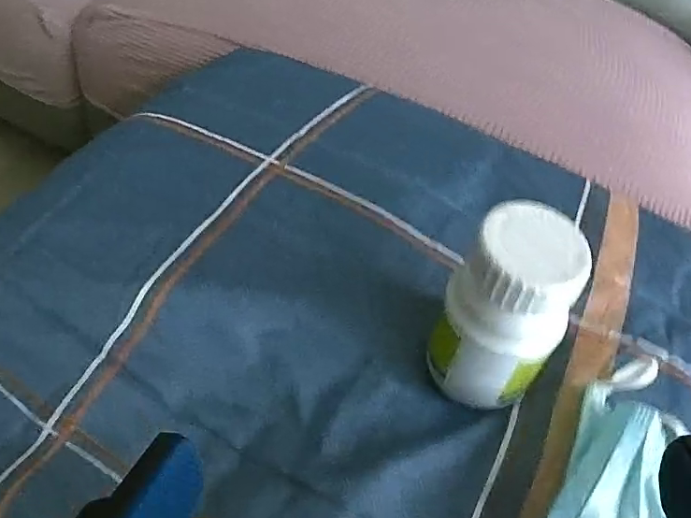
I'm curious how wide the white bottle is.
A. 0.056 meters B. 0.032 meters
A. 0.056 meters

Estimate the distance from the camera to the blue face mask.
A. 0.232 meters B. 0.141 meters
A. 0.232 meters

